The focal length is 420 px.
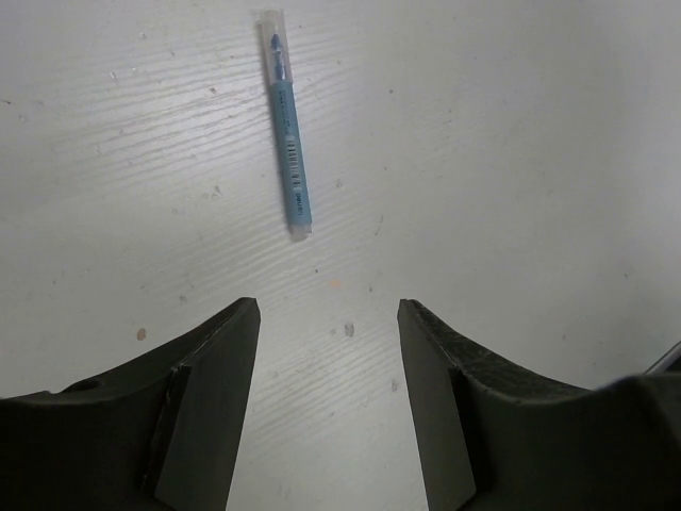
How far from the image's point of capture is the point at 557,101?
0.315 meters

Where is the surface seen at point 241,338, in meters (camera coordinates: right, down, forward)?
(-0.031, 0.023, 0.126)

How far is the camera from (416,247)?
0.852 feet

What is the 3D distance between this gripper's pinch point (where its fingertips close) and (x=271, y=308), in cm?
8.0

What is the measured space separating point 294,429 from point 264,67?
19.6cm

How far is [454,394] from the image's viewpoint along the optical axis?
75mm

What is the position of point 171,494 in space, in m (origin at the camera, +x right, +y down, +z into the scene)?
(-0.032, 0.044, 0.078)

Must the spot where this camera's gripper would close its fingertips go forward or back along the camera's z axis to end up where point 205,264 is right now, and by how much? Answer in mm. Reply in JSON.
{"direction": "forward", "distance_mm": 59}

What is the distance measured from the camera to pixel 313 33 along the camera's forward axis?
0.768 feet

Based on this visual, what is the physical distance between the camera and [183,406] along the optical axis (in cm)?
8.2

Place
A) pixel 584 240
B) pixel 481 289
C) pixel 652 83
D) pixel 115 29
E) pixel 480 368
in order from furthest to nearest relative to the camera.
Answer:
pixel 652 83 → pixel 584 240 → pixel 481 289 → pixel 115 29 → pixel 480 368

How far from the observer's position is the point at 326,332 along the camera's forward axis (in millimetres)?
234

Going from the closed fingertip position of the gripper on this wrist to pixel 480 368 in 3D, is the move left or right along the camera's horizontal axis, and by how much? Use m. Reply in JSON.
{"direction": "right", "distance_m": 0.033}

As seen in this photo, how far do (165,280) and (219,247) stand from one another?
0.030 m

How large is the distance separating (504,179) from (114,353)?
0.261m

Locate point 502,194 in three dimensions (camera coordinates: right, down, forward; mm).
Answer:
(111, -47, 290)

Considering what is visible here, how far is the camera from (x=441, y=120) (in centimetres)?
26.9

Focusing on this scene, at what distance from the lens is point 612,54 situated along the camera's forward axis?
344 mm

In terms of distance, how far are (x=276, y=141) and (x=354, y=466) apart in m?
0.189

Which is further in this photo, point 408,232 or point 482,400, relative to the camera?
point 408,232

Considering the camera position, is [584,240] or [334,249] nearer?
[334,249]

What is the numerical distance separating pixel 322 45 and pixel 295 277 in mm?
133

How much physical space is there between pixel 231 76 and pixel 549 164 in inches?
9.22

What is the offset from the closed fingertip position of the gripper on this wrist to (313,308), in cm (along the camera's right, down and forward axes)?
(-1.1, 1.0, 8.2)

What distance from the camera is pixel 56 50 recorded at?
0.184m

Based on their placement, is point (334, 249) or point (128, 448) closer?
point (128, 448)

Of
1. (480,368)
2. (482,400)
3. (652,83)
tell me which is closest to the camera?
(482,400)
